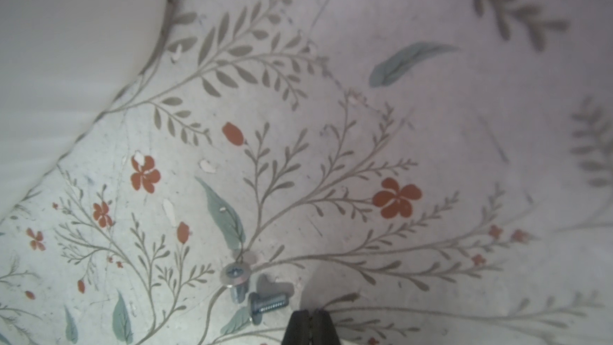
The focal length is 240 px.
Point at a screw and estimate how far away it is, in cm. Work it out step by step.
Location: (236, 272)
Edge pixels: (231, 299), (237, 262)
Size in pixels = sqrt((237 - 231)**2 + (299 - 262)**2) = 37 px
Actual size ~ 1.7 cm
Distance from the camera = focal length * actual size / size in pixels = 240 * 1.7 / 37 = 11.0 cm
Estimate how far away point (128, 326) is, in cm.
13.0
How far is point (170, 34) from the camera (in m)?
0.087
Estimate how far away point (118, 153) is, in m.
0.106
